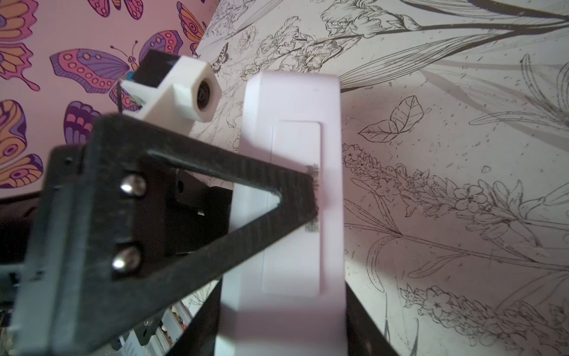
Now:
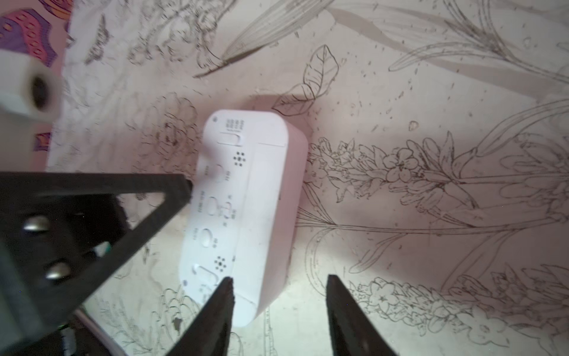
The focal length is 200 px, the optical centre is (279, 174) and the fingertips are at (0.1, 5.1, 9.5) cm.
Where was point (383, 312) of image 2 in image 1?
[436, 317]
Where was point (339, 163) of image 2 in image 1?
[413, 186]
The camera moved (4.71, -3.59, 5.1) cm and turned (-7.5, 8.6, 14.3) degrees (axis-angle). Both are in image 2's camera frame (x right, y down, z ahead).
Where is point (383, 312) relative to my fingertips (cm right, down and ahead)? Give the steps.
Same point in image 1: (436, 317)
Lens distortion: small
Without the rotation = (436, 317) rotated by (7.5, -8.6, -14.3) degrees = (406, 237)
Parallax in y = 237 - 312 = -75 px
Pixels from centre = 237 - 174 = 63 px
Depth = (focal length * move down - pixels from centre * move ahead) / parallax = (200 * (-3.59) - 63 * 5.1) / (-75) = (-718 - 321.3) / (-75) = -1039.3 / (-75) = 13.9 cm
Right of the camera ~ 7.3 cm
Down from the camera ~ 9.0 cm
Offset = (right, down, depth) - fingertips = (7.3, 9.0, 13.9) - (0.1, 5.1, 9.5) = (7.2, 3.9, 4.4) cm
Between the fingers? no
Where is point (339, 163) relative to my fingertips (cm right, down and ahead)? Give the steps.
Same point in image 1: (413, 186)
Lens distortion: small
Without the rotation = (413, 186) rotated by (7.5, -8.6, -14.3) degrees = (370, 133)
Parallax in x = 370 - 339 = 31 px
Pixels from centre = 370 - 279 = 91 px
Depth = (focal length * move right - pixels from centre * move ahead) / parallax = (200 * 4.71 - 91 * 5.1) / 31 = (942 - 464.1) / 31 = 477.9 / 31 = 15.4 cm
Right of the camera = (x - centre x) * depth / focal length = (339 - 279) * 15.4 / 200 = 4.6 cm
Down from the camera = (y - centre y) * depth / focal length = (163 - 174) * 15.4 / 200 = -0.8 cm
Offset = (right, down, depth) - fingertips = (4.6, -0.8, 15.4) - (0.1, 5.1, 9.5) = (4.5, -5.9, 5.9) cm
Between the fingers? no
